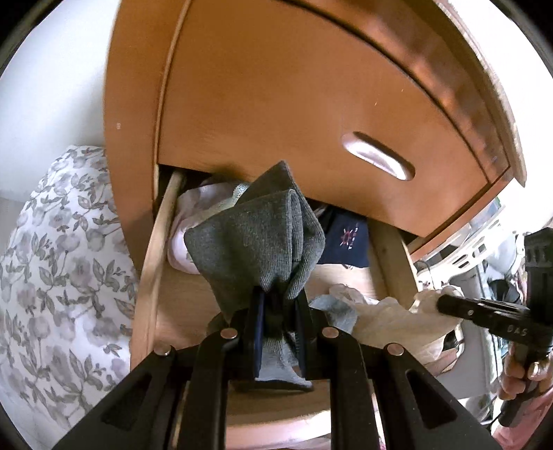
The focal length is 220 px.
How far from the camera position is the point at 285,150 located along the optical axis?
0.160m

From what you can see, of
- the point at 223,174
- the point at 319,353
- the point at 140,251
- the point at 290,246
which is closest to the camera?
the point at 319,353

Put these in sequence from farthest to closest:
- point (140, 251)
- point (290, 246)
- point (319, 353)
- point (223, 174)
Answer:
1. point (140, 251)
2. point (223, 174)
3. point (290, 246)
4. point (319, 353)

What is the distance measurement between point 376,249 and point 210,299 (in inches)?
11.91

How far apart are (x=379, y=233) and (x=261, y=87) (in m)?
0.336

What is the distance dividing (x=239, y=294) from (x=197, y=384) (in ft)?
0.209

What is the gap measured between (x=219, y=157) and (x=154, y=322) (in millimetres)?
149

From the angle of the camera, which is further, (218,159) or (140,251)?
(140,251)

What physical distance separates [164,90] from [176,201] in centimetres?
11.4

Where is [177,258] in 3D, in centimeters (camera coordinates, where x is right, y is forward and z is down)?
(-9.7, 19.2, 3.2)

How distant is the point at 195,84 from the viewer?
0.355 ft

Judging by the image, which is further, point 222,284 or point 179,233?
point 179,233

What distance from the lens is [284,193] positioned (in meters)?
0.100

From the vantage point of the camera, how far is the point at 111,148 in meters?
0.124

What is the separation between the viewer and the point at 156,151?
0.471ft

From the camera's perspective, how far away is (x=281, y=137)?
150 millimetres

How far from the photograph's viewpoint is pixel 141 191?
16.5 centimetres

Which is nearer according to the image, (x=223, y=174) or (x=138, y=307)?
(x=138, y=307)

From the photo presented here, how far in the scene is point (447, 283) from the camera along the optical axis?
2.492 feet

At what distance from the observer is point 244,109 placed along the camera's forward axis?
129mm

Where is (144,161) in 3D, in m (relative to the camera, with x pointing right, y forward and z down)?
(-0.104, 0.142, -0.052)

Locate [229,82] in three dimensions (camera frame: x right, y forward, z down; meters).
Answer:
(-0.030, 0.112, -0.091)

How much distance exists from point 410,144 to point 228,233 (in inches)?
6.65
